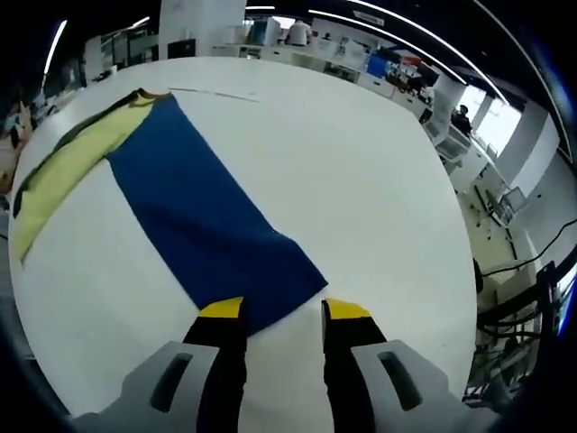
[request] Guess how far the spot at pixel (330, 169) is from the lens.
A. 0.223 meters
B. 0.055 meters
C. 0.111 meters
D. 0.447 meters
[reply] A
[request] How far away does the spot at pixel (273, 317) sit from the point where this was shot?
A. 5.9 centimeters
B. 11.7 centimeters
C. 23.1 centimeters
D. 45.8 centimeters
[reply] B
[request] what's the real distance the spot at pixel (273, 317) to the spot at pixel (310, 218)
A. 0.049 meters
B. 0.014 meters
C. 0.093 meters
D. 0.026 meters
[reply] C
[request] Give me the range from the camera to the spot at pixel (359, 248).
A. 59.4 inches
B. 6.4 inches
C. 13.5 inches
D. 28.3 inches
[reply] B
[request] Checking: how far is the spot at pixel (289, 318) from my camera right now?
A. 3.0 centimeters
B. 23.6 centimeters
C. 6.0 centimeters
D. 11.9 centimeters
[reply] D
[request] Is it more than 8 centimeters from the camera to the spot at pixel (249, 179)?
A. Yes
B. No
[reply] A
